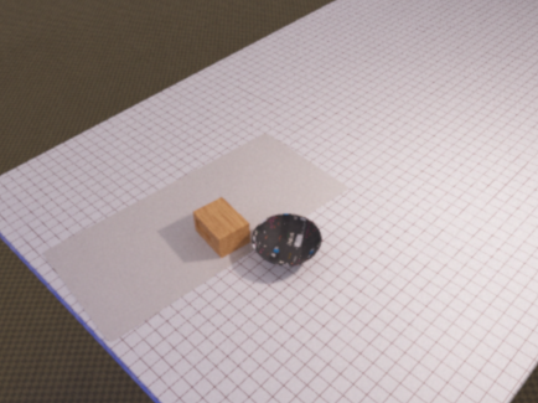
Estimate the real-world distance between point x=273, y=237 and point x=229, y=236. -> 93 mm
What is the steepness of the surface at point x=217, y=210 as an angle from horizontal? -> 0°
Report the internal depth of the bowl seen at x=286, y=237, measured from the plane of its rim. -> 34 mm
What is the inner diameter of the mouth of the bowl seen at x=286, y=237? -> 123 mm
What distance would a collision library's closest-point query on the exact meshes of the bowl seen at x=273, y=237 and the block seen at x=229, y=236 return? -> 8 mm
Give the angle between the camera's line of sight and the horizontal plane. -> 43°
